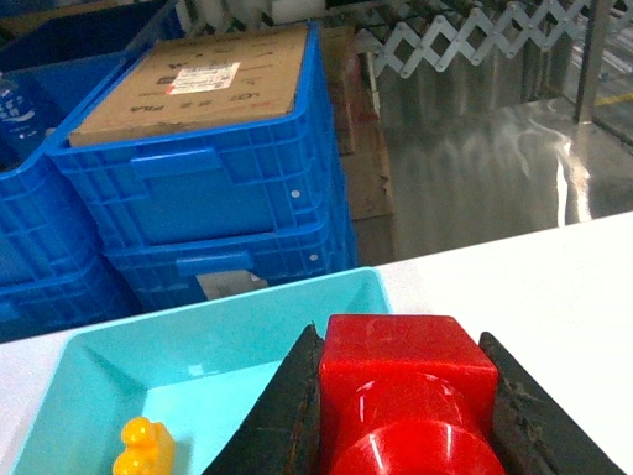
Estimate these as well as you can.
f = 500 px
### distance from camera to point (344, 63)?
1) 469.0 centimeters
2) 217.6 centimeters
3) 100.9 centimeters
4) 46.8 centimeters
3

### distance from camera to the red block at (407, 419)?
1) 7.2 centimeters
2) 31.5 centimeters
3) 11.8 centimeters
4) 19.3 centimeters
1

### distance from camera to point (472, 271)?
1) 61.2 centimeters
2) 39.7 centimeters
1

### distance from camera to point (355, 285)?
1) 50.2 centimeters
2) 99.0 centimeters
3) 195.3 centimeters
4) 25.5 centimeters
1

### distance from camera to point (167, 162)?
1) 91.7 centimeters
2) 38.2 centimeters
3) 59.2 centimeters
3

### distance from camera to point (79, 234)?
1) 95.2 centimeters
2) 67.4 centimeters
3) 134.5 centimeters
2

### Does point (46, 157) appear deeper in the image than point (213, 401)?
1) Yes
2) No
1

